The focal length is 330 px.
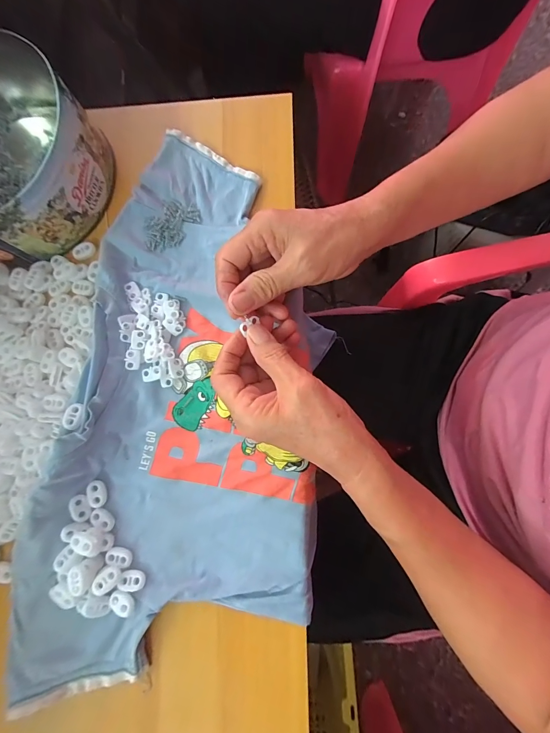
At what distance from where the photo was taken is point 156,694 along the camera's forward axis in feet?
0.843

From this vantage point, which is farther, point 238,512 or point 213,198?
point 213,198

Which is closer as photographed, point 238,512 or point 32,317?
point 238,512

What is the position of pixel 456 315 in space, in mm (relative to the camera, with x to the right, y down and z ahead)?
(257, -72, 460)

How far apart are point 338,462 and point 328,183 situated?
0.842 meters

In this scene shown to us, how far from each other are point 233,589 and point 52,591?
0.484 ft

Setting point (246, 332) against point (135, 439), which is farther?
point (135, 439)

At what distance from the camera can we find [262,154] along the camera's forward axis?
1.095ft

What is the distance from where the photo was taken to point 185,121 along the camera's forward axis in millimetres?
350

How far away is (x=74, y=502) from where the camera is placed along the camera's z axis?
277 millimetres

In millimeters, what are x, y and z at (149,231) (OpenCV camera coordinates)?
(-124, -134, 323)

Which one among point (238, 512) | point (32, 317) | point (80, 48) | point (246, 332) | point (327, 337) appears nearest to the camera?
point (246, 332)

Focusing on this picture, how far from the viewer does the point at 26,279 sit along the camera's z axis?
0.314 m

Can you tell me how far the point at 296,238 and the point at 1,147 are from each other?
1.187 feet

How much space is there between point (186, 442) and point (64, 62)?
0.792m

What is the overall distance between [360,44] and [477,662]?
2.736 feet

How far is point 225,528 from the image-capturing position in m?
0.279

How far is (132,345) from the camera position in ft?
0.973

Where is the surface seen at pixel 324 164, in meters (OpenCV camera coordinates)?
(0.124, -0.503, 0.811)

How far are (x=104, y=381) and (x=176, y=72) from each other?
2.347ft

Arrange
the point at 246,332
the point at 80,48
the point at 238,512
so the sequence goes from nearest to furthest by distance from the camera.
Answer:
the point at 246,332, the point at 238,512, the point at 80,48

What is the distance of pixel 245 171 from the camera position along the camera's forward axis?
0.324 m

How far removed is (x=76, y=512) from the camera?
0.277 meters
